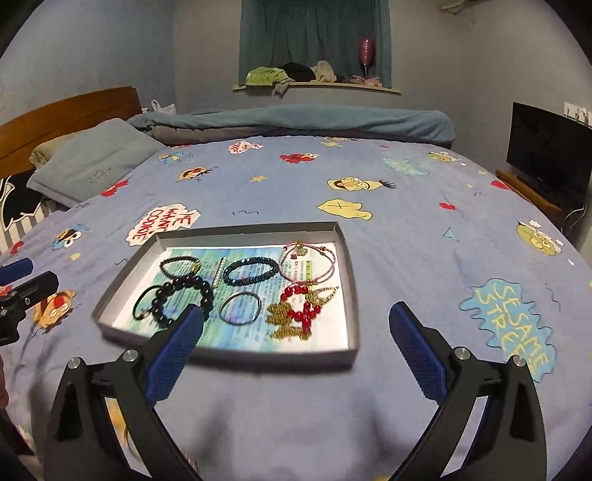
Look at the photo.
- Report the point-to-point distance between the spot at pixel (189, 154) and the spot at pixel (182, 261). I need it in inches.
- roughly 28.9 inches
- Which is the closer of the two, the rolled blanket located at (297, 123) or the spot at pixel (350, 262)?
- the spot at pixel (350, 262)
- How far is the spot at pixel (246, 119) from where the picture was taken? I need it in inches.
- roughly 40.6 inches
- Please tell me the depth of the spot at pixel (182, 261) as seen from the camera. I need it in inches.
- roughly 12.5 inches
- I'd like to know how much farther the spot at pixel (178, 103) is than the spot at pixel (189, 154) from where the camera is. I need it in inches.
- roughly 41.7 inches
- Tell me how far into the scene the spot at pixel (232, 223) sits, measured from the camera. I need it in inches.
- roughly 15.6 inches
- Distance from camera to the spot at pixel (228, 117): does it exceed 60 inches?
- no
